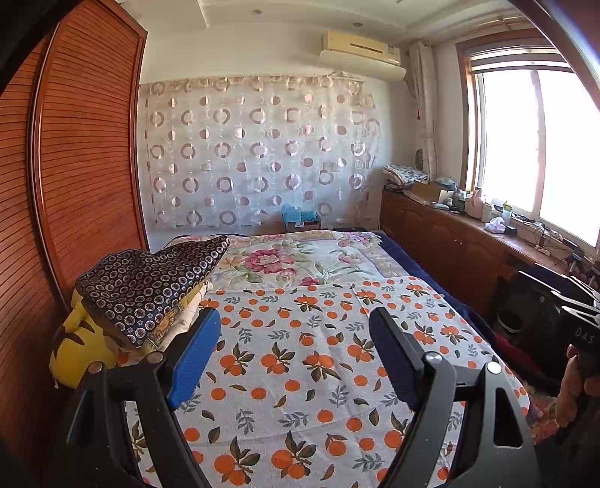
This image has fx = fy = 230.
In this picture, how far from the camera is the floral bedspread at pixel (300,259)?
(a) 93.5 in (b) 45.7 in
(b)
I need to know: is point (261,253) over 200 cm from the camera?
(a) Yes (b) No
(b)
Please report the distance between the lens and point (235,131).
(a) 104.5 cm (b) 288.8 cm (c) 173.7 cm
(c)
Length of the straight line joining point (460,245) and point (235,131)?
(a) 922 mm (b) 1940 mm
(b)
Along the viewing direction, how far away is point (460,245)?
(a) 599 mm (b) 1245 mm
(b)
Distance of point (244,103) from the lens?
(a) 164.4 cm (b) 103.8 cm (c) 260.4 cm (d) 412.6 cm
(a)
